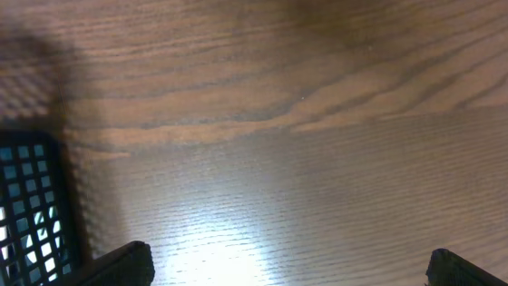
- Which side of the fingers is the black basket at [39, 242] on, and how far over, in centimeters?
- 18.4 centimetres left.
- How far forward is the black basket, measured from the fingertips along where the gripper points, in centimeters?
- Around 9.7 centimetres.
